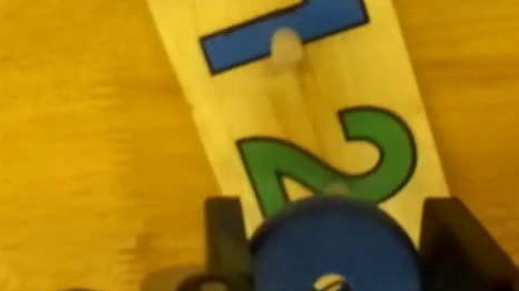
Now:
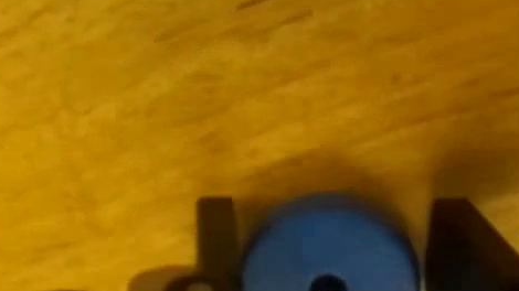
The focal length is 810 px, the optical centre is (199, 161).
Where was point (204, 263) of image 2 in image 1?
on the gripper
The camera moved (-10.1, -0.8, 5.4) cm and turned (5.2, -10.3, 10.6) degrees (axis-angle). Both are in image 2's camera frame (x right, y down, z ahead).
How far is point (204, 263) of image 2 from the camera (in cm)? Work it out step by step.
Match in image 1: it moves with the camera, so can't triangulate
Estimated depth ≈ 13.8 cm
